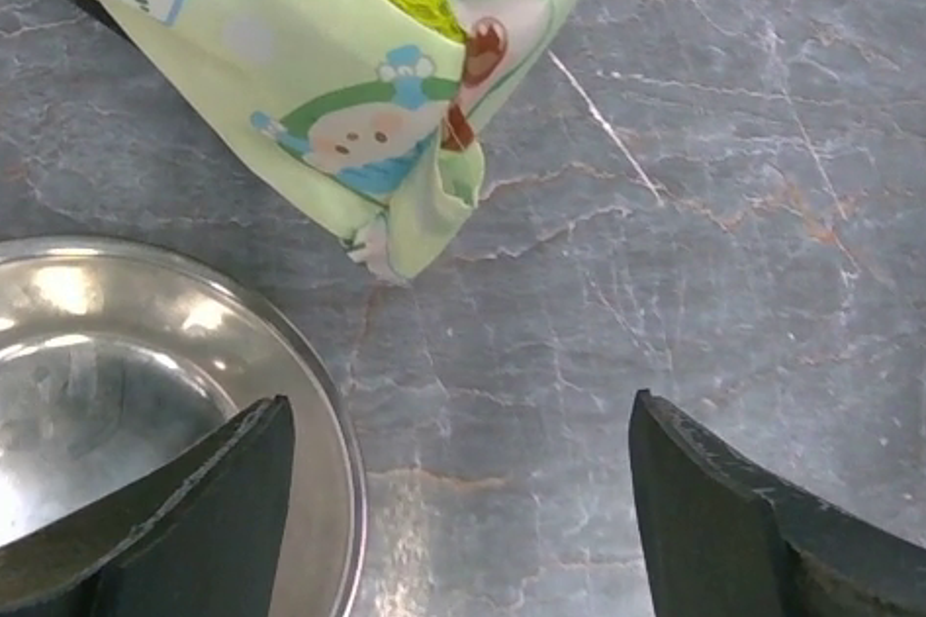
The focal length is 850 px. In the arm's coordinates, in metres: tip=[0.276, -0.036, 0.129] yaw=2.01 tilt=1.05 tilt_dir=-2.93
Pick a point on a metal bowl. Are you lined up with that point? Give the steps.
Metal bowl: pixel (34, 369)
Spot straight below the gripper: (351, 421)
Offset right in the image ≈ -0.081 m
Offset up in the image ≈ 0.014 m
Image right, in the arm's axes = (cos(yaw), sin(yaw)) = (cos(2.01), sin(2.01)) = (-0.425, 0.905)
Image up, in the arm's axes = (-sin(yaw), cos(yaw)) = (-0.905, -0.425)
Move = offset right × image right + offset up × image up = -0.081 × (-0.425, 0.905) + 0.014 × (-0.905, -0.425) = (0.022, -0.079) m
Target = tip + move = (0.276, -0.036) + (0.022, -0.079) = (0.298, -0.115) m
Distance to move = √(0.022² + (-0.079)²) = 0.082 m
Lined up (within 0.02 m)? 0.082 ≥ 0.02, so no
